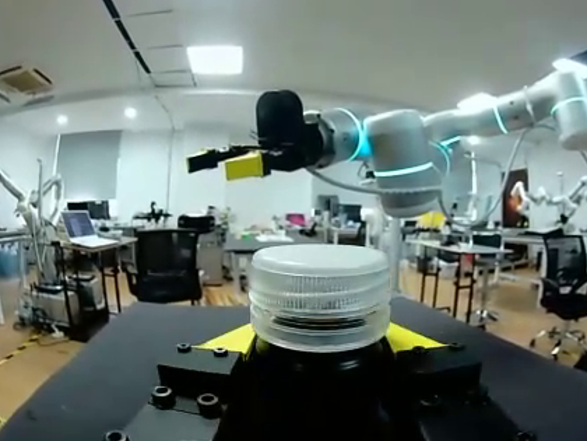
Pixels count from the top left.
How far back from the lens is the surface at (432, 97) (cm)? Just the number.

325.3

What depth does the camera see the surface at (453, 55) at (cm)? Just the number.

220.2

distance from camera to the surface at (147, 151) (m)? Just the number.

4.212

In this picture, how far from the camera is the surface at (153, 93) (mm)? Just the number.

2972

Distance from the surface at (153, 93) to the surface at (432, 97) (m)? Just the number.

3.446

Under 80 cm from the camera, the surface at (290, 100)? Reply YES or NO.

YES.

